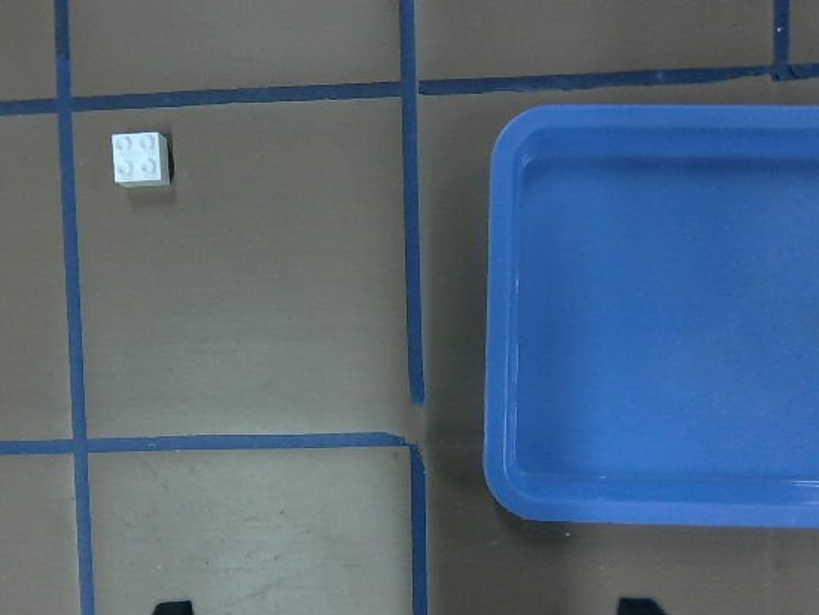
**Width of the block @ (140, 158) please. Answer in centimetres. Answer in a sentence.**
The real-world width of the block @ (140, 158) is close to 3.9 cm.

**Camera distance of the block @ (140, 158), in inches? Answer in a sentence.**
The block @ (140, 158) has a depth from the camera of 18.4 in.

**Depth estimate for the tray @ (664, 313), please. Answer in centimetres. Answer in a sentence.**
Relative to the camera, the tray @ (664, 313) sits at a depth of 46.5 cm.

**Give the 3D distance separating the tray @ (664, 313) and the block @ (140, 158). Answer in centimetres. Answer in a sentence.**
The distance separating the tray @ (664, 313) and the block @ (140, 158) is roughly 37.0 cm.

